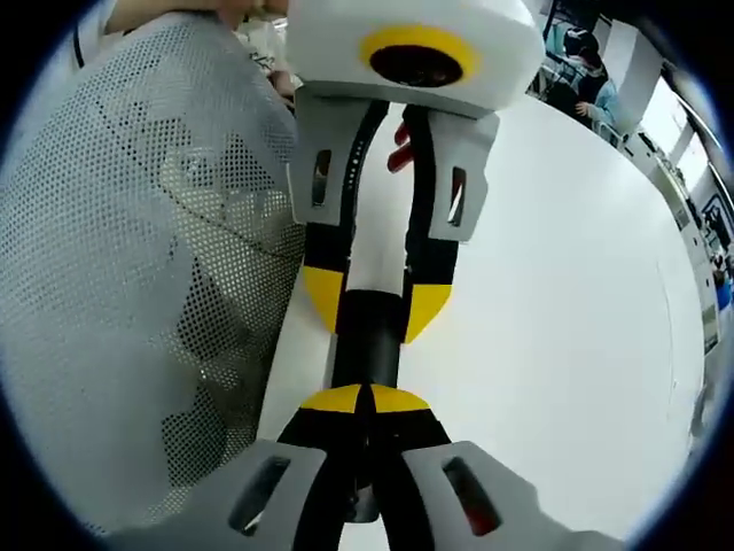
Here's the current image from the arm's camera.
(1) What distance separates the surface at (461, 269) from the surface at (376, 186)?
Options: 7.3 inches | 4.1 inches
Solution: 4.1 inches
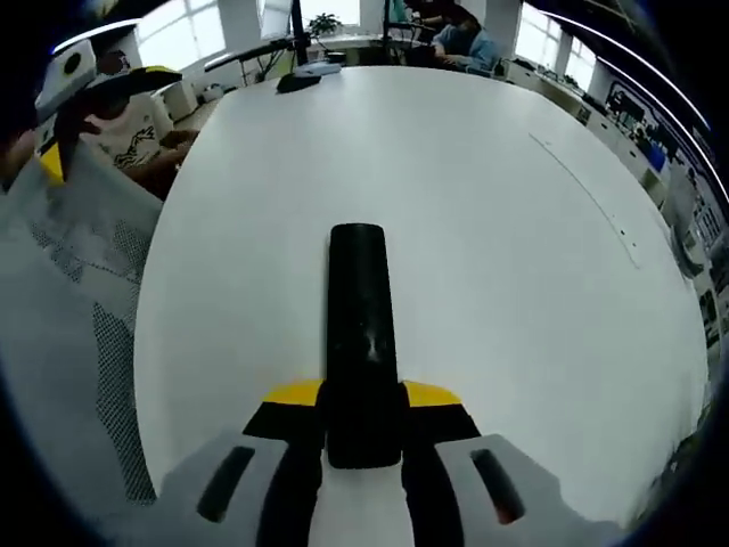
(2) What distance separates the surface at (437, 220) from the surface at (246, 114)?
Options: 15.7 inches | 9.7 inches | 25.4 inches
Solution: 15.7 inches
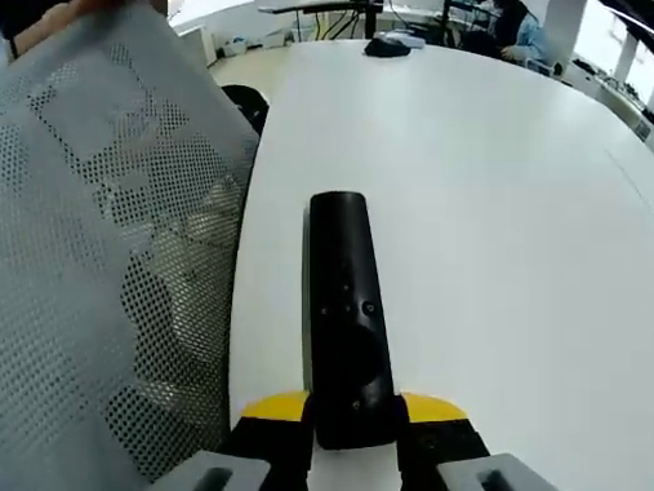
(3) What distance separates the surface at (434, 257) from the surface at (483, 259)?
Options: 1.4 inches | 0.7 inches
Solution: 1.4 inches
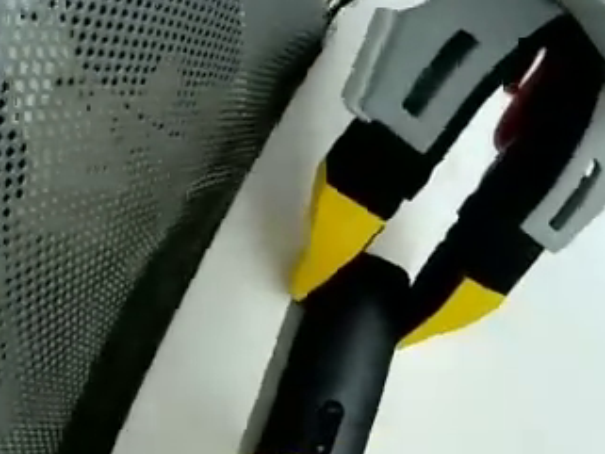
(4) What distance separates the surface at (428, 57) from the surface at (515, 144)?
Options: 0.5 inches | 4.3 inches | 2.1 inches | 1.0 inches
Solution: 2.1 inches
